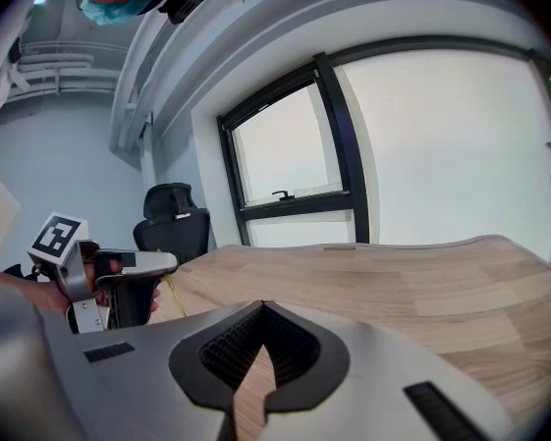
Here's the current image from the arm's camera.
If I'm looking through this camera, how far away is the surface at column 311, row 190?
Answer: Approx. 90.6 cm.
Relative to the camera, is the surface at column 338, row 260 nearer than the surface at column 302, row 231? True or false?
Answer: True.
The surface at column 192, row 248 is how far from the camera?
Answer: Approx. 85.0 cm.
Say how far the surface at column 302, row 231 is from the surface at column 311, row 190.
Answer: Approx. 27.9 cm.
